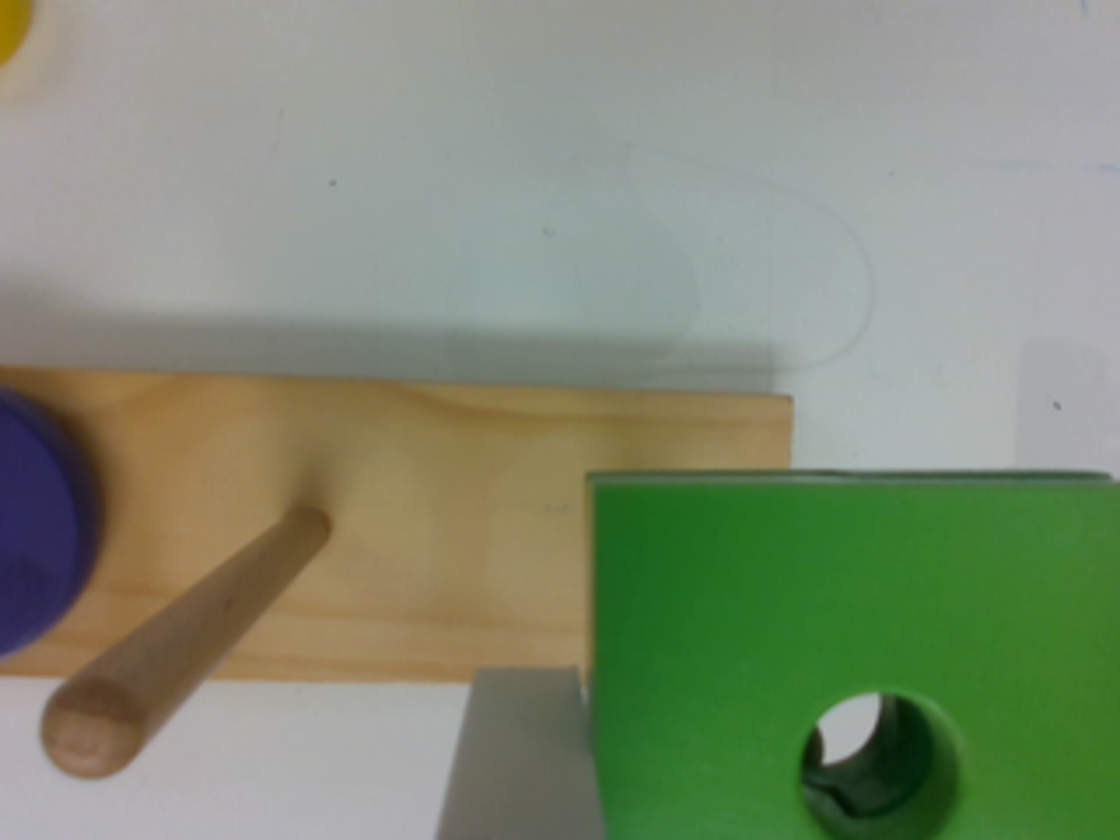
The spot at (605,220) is 0.000 metres above the table.
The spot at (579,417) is 0.021 metres above the table.
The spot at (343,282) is 0.000 metres above the table.
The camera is 0.328 metres above the table.
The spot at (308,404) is 0.020 metres above the table.
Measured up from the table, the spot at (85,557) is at 0.032 metres.
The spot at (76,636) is 0.017 metres above the table.
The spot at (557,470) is 0.020 metres above the table.
